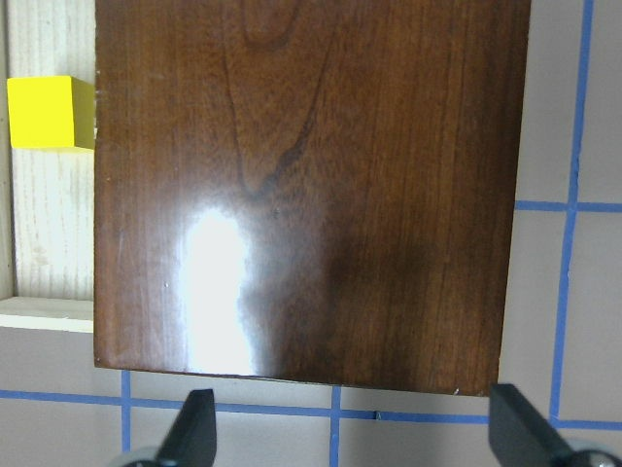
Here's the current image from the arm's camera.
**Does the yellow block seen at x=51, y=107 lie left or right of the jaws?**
left

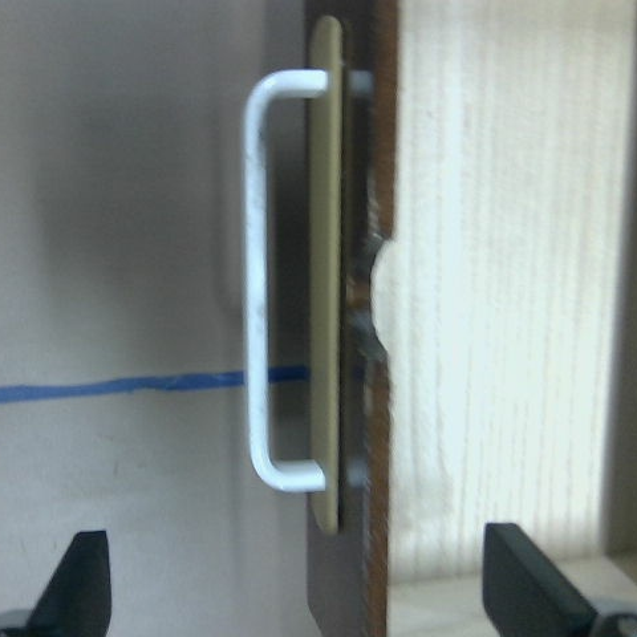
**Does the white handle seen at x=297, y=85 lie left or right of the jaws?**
right

